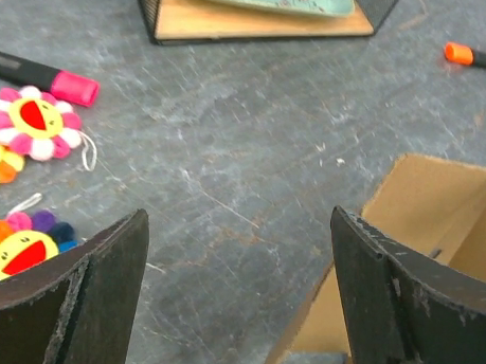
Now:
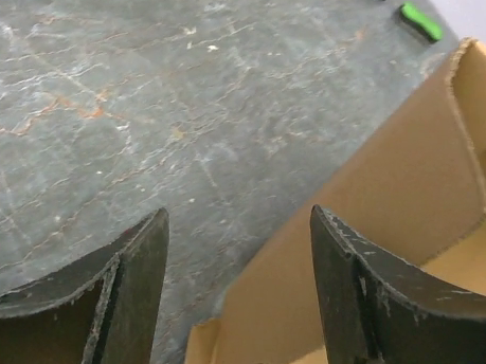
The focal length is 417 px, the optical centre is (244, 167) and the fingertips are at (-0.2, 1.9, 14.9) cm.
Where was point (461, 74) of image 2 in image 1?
out of view
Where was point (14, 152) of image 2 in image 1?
[198, 281]
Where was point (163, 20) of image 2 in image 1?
[298, 141]
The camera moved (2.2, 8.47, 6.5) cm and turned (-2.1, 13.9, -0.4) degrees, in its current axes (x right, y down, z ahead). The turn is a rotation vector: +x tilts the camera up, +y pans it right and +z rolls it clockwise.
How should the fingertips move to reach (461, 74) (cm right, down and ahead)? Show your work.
Match in image 1: out of view, so can't triangulate
Estimated depth ~ 17.4 cm
Right of the camera = (x - centre x) * depth / focal length = (461 - 244) * 17.4 / 417 = 9.1 cm
Down from the camera = (y - centre y) * depth / focal length = (74 - 167) * 17.4 / 417 = -3.9 cm
From the fingertips = (right, down, depth) - fingertips = (9.1, -3.9, 17.4) - (-0.2, 1.9, 14.9) = (9.3, -5.8, 2.5) cm
Between the fingers? no
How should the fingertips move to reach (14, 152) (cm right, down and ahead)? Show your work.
Match in image 1: (198, 281)
Lens distortion: small
Corrected for the turn = (198, 281) rotated by (2.1, -13.9, 0.4) degrees = (91, 270)
Shift in y = 270 - 152 = 118 px
Pixels from centre = 270 - 167 = 103 px
Depth = (focal length * move down - pixels from centre * move ahead) / shift = (417 * 8.47 - 103 * 6.5) / 118 = (3531.99 - 669.5) / 118 = 2862.49 / 118 = 24.3 cm
Right of the camera ~ -13.6 cm
Down from the camera ~ -0.9 cm
From the fingertips = (right, down, depth) - fingertips = (-13.6, -0.9, 24.3) - (-0.2, 1.9, 14.9) = (-13.4, -2.8, 9.4) cm
Between the fingers? no
